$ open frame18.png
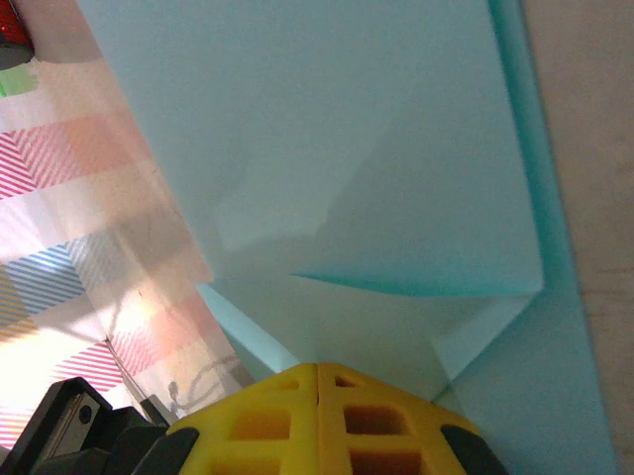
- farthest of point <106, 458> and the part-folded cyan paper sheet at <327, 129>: Point <106, 458>.
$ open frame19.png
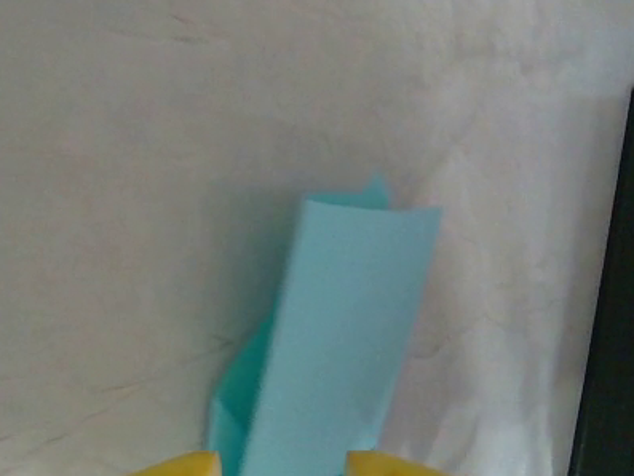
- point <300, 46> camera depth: 17.9 centimeters.
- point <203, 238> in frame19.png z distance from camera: 16.1 centimeters.
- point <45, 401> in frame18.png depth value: 12.9 centimeters.
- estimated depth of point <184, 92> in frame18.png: 9.2 centimeters.
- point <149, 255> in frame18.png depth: 18.4 centimeters.
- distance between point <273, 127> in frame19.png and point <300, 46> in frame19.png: 2.5 centimeters.
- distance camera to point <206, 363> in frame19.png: 16.7 centimeters.
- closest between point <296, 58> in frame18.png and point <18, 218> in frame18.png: Point <296, 58> in frame18.png.
